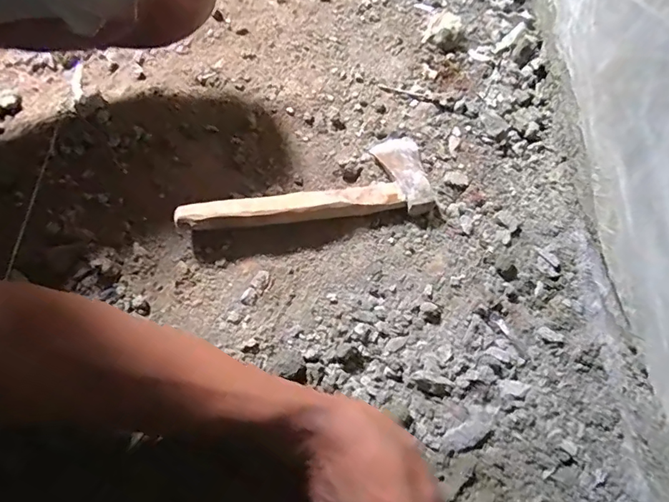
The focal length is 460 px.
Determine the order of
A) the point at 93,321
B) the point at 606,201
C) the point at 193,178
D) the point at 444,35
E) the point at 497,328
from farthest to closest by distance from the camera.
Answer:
the point at 444,35, the point at 193,178, the point at 497,328, the point at 606,201, the point at 93,321

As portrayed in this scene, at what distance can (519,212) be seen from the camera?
1.726 feet

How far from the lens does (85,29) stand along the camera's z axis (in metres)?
0.446

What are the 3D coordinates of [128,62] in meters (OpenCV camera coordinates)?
(-0.270, -0.248, 0.626)

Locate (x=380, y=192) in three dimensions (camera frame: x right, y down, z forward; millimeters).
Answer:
(52, -65, 512)

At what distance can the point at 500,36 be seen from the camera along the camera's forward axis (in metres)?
0.602

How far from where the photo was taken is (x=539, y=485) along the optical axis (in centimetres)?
40.0

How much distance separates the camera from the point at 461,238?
514mm

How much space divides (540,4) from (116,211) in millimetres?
588

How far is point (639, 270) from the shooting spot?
37.5 cm

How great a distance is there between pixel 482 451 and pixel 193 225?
36.1cm

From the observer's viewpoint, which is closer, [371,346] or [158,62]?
[371,346]

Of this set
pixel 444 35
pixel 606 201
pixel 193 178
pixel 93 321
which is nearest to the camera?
pixel 93 321

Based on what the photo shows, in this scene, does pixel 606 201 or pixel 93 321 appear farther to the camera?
pixel 606 201

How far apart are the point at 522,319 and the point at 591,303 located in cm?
7.6

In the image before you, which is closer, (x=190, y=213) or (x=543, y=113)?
(x=190, y=213)

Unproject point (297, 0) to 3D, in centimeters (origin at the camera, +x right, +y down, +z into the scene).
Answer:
(-5.1, -35.7, 66.1)

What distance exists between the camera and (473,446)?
1.380 ft

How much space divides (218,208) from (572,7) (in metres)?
0.447

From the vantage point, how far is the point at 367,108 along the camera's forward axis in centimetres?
58.0

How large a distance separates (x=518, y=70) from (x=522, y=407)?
0.419m

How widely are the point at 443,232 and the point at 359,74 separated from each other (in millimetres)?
240

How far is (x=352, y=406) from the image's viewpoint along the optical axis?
0.373 metres
